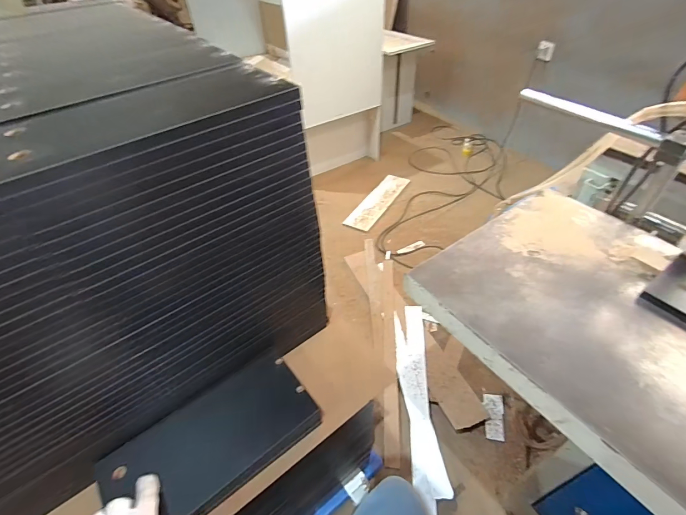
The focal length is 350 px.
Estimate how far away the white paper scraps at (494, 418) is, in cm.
110.0
